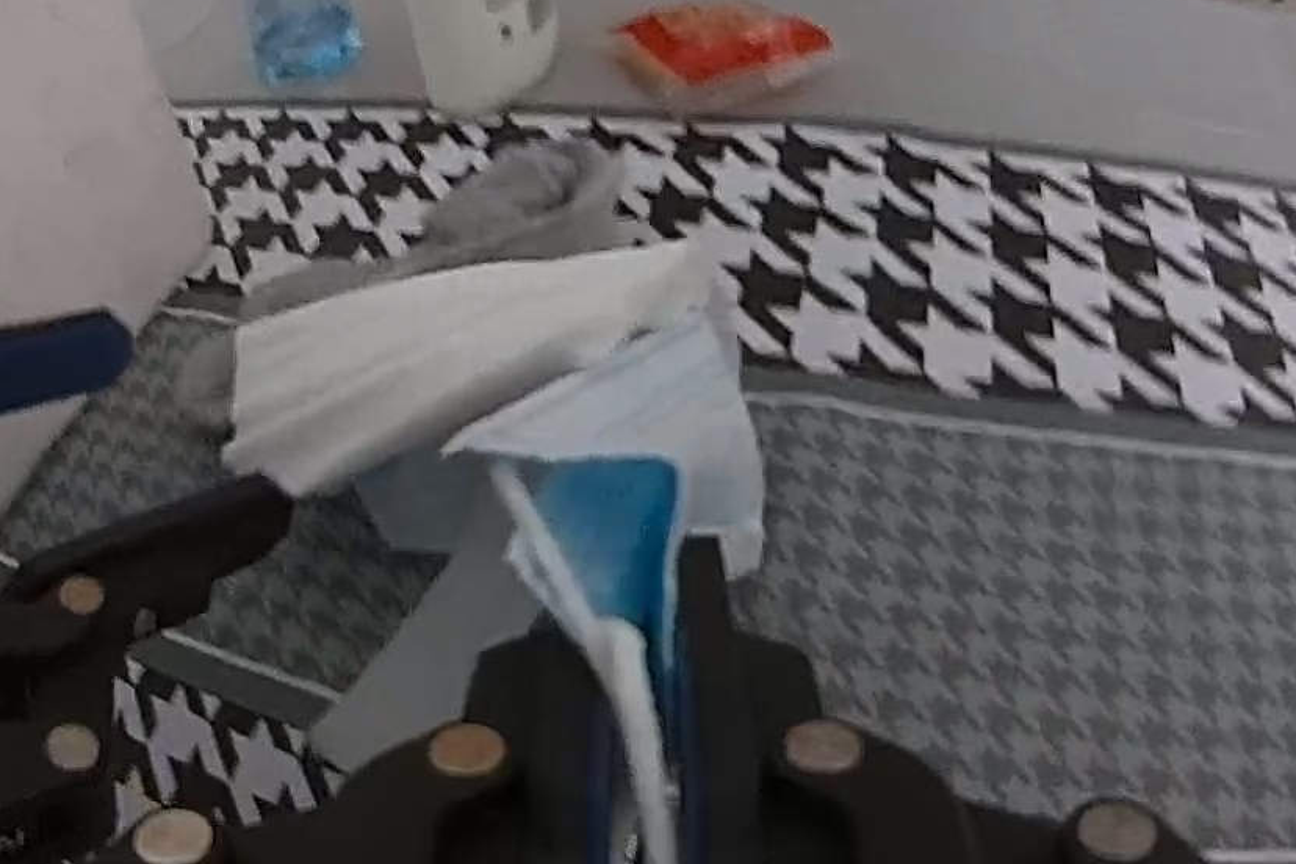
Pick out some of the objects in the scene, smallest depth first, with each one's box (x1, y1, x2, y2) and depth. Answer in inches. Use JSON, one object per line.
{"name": "gray cloth", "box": [177, 139, 623, 437], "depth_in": 10.5}
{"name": "red snack packet", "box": [614, 3, 836, 108], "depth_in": 13.2}

